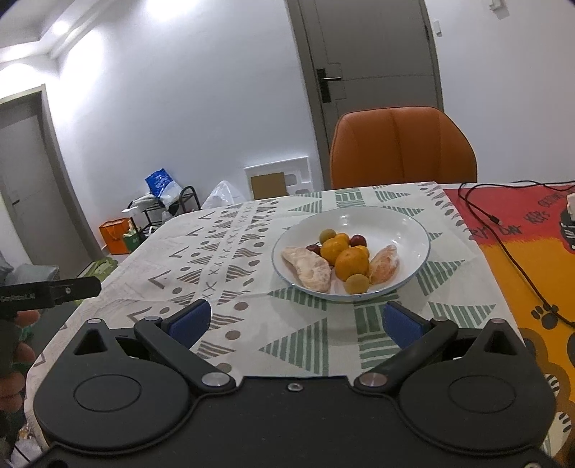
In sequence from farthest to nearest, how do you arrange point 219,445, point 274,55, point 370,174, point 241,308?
point 274,55 > point 370,174 > point 241,308 > point 219,445

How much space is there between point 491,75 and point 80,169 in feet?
10.99

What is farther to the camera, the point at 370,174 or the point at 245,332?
the point at 370,174

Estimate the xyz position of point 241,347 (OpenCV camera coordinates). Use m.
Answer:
(-0.059, 0.120, 0.272)

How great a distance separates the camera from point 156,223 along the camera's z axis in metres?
2.20

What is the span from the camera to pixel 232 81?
1.57 meters

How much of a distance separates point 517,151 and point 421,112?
19.19 inches

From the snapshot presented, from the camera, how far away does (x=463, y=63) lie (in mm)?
972

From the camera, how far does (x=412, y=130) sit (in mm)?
747

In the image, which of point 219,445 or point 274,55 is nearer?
point 219,445

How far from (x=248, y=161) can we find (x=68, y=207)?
6.664 feet

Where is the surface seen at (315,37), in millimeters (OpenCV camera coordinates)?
(126, -1265, 1346)

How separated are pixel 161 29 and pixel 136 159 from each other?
1127 mm

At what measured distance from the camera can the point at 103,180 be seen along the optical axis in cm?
208.9

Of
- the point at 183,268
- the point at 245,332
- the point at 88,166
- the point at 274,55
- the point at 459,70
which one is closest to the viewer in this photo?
the point at 245,332

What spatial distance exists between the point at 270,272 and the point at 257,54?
1.66 meters

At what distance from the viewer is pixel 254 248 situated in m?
0.44

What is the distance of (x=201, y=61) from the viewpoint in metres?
1.50

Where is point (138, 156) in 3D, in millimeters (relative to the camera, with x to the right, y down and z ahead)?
(-1341, -693, 1931)

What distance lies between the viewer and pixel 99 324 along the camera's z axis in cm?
7.2

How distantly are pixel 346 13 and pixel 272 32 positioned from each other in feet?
1.63

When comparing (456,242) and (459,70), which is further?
(459,70)

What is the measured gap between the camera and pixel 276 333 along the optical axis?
281mm
